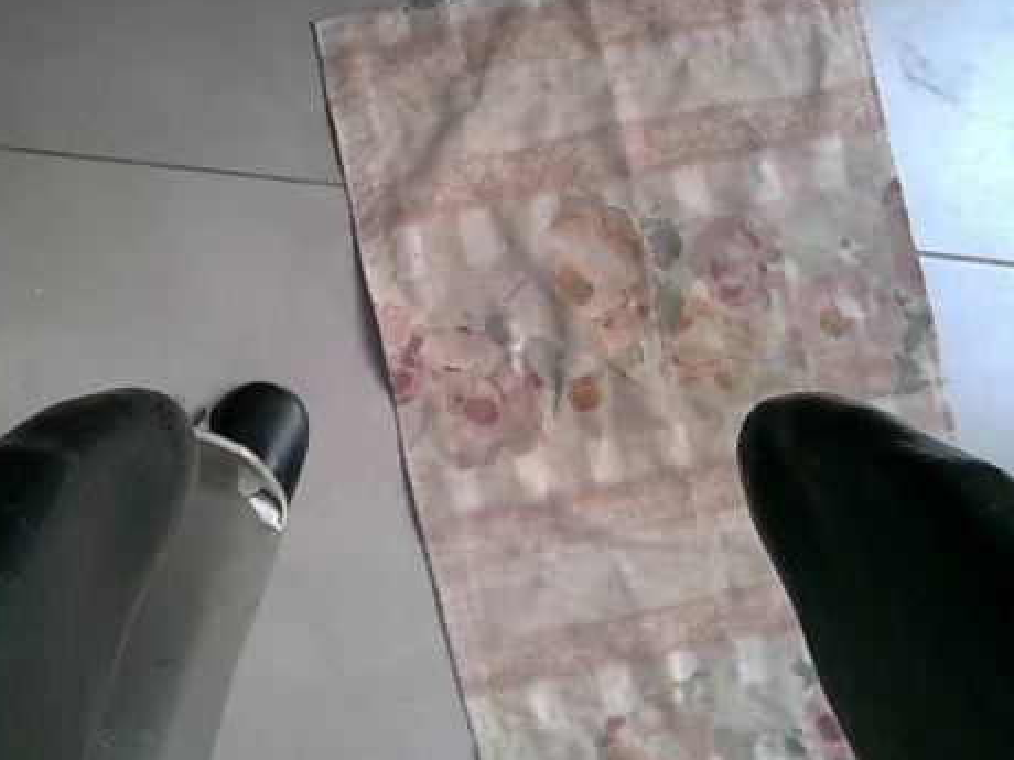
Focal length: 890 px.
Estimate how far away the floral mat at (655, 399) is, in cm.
65.6
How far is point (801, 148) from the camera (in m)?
0.646
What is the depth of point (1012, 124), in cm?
65.7
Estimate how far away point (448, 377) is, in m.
0.634
